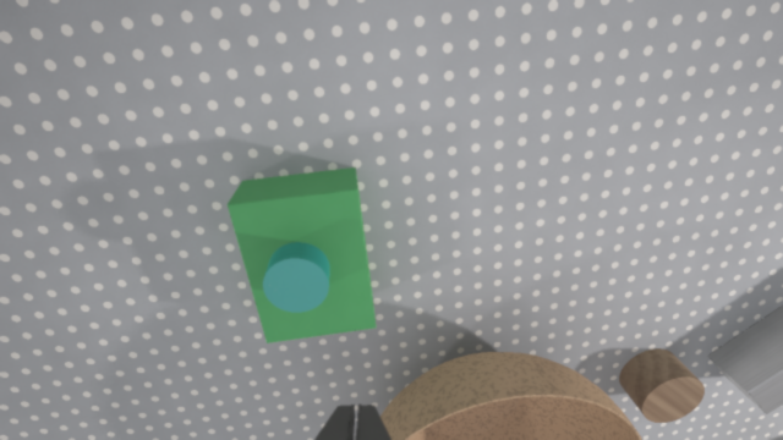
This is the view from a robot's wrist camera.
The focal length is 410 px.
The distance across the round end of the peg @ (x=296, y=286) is 3 centimeters.
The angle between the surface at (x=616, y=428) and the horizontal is 74°.
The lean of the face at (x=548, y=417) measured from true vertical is 51°.
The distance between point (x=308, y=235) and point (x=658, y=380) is 24 centimeters.
